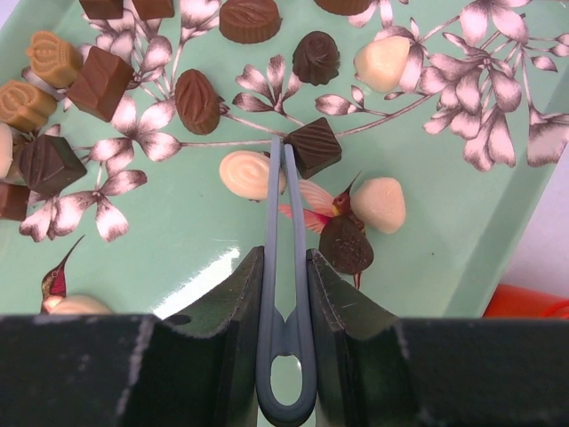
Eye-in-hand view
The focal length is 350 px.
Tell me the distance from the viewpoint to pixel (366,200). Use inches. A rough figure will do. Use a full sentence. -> The z-distance from the camera to pixel (366,200) is 7in.
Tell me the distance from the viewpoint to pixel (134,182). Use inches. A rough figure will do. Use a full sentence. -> The z-distance from the camera to pixel (134,182) is 8in.
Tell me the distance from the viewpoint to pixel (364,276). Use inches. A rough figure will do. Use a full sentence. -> The z-distance from the camera to pixel (364,276) is 8in.
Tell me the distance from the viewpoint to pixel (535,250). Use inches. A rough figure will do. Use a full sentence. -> The z-distance from the camera to pixel (535,250) is 8in.
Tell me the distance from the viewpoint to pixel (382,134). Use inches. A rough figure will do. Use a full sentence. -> The z-distance from the camera to pixel (382,134) is 8in.
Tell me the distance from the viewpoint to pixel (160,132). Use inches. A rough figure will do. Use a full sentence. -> The z-distance from the camera to pixel (160,132) is 8in.
